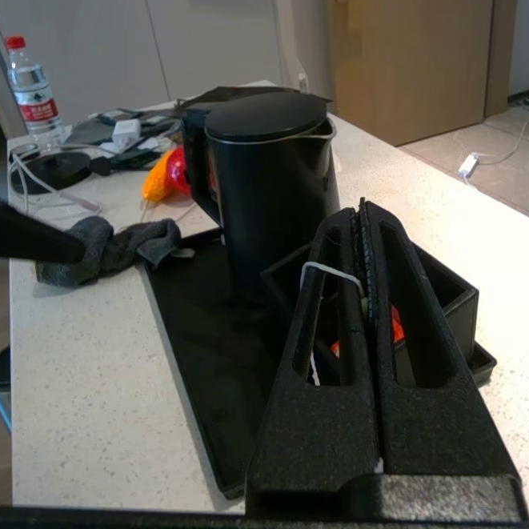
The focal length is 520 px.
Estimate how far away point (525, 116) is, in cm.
280.1
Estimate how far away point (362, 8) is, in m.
2.31
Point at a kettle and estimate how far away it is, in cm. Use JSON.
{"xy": [255, 138], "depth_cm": 44.9}
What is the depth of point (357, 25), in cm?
234.9
